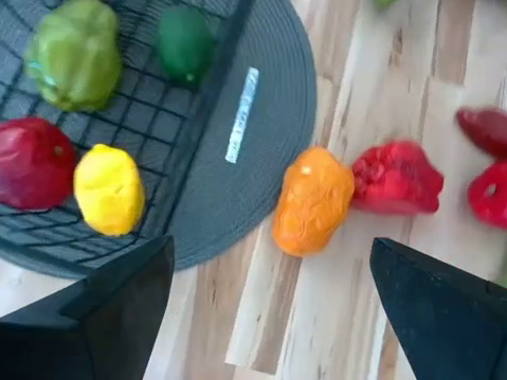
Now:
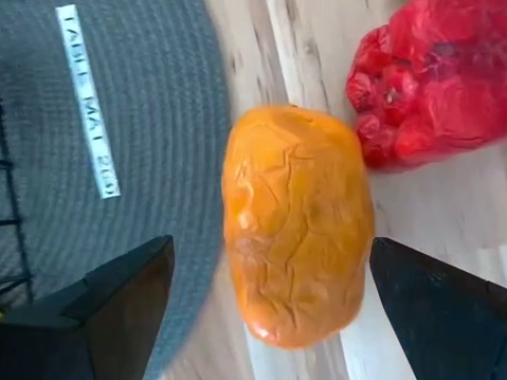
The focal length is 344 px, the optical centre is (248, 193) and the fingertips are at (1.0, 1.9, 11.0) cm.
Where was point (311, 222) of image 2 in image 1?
[327, 196]
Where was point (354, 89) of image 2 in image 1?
[357, 165]
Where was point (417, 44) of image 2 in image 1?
[391, 156]
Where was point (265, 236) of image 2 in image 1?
[308, 193]
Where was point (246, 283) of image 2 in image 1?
[291, 208]
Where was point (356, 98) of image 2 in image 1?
[356, 169]
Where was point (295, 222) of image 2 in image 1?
[322, 193]
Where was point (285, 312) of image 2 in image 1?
[301, 226]
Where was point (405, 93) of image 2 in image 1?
[378, 174]
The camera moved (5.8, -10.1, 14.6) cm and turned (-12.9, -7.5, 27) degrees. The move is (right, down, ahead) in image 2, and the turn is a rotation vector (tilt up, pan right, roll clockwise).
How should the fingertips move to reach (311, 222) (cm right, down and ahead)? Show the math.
In image 1: (327, 196)
Lens distortion: small
Without the rotation = (327, 196) rotated by (12.9, 7.5, -27) degrees = (352, 68)
Disparity in y = 68 - 222 = -154 px
Pixels from centre = 68 - 193 = -125 px
Depth = (focal length * move down - pixels from centre * move ahead) / disparity = (344 * (-10.1) - (-125) * 14.6) / (-154) = (-3474.4 - (-1825)) / (-154) = -1649.4 / (-154) = 10.7 cm
Right of the camera = (x - centre x) * depth / focal length = (311 - 248) * 10.7 / 344 = 2.0 cm
Down from the camera = (y - centre y) * depth / focal length = (222 - 193) * 10.7 / 344 = 0.9 cm
From the fingertips = (right, down, depth) - fingertips = (2.0, 0.9, 10.7) - (1.0, 1.9, 11.0) = (1.0, -1.0, -0.3) cm
Between the fingers? maybe
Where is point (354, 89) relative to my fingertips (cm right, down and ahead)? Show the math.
In image 1: (357, 165)
Lens distortion: small
Without the rotation = (357, 165) rotated by (12.9, 7.5, -27) degrees = (369, 19)
Disparity in y = 19 - 89 = -70 px
Pixels from centre = 19 - 193 = -174 px
Depth = (focal length * move down - pixels from centre * move ahead) / disparity = (344 * (-10.1) - (-174) * 14.6) / (-70) = (-3474.4 - (-2540.4)) / (-70) = -934 / (-70) = 13.3 cm
Right of the camera = (x - centre x) * depth / focal length = (354 - 248) * 13.3 / 344 = 4.1 cm
Down from the camera = (y - centre y) * depth / focal length = (89 - 193) * 13.3 / 344 = -4.0 cm
From the fingertips = (right, down, depth) - fingertips = (4.1, -4.0, 13.3) - (1.0, 1.9, 11.0) = (3.1, -5.9, 2.3) cm
Between the fingers? no
